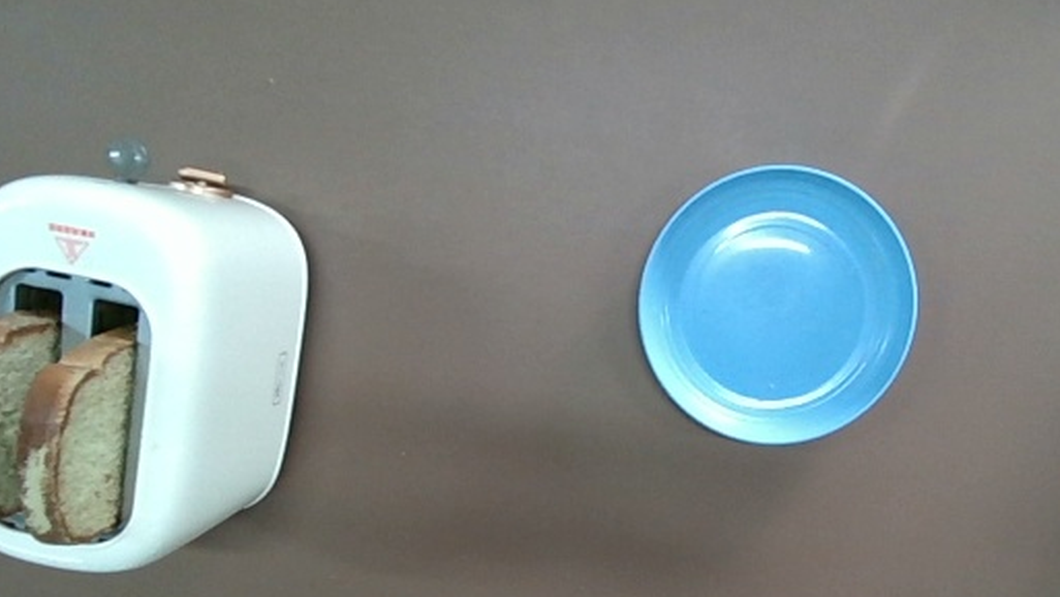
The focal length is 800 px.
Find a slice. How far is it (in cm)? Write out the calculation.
Position in the image: (79, 399)
Edges: (64, 541), (82, 344)
Size in pixels = sqrt((82 - 64)^2 + (541 - 344)^2) = 198 px
Physical size ≈ 10.3 cm
Depth = focal length * physical size / size in pixels = 800 * 10.3 / 198 = 41.6 cm
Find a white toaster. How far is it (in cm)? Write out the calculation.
Position in the image: (186, 259)
Edges: (128, 183), (145, 563)
Size in pixels = sqrt((145 - 128)^2 + (563 - 183)^2) = 380 px
Physical size ≈ 21.7 cm
Depth = focal length * physical size / size in pixels = 800 * 21.7 / 380 = 45.7 cm
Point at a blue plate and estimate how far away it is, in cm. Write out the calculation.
Position in the image: (777, 296)
Edges: (679, 404), (877, 205)
Size in pixels = sqrt((877 - 679)^2 + (404 - 205)^2) = 281 px
Physical size ≈ 19.8 cm
Depth = focal length * physical size / size in pixels = 800 * 19.8 / 281 = 56.4 cm
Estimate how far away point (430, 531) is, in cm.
62.7
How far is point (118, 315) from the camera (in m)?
0.457
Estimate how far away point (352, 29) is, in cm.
56.2
